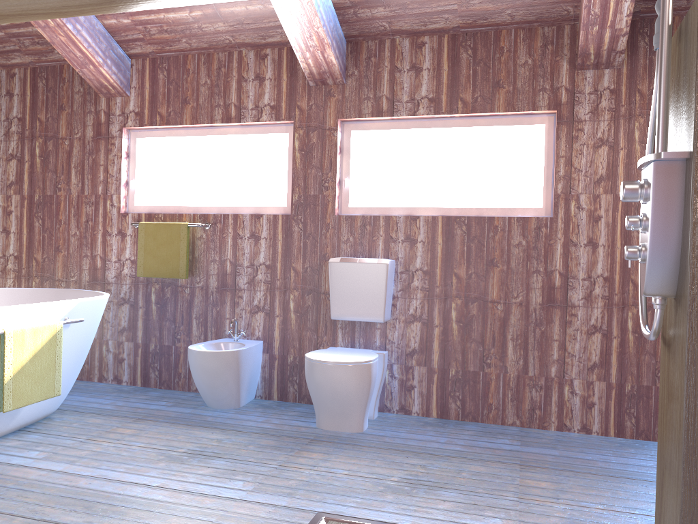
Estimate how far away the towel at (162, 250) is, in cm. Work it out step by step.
Edge pixels: (162, 222), (162, 278)
Actual size ≈ 36.3 cm
Size in the image = 278 - 222 = 56 px
Focal length ≈ 600 px
Distance = focal length × actual size / size in the image = 600 × 36.3 / 56 = 388.9 cm
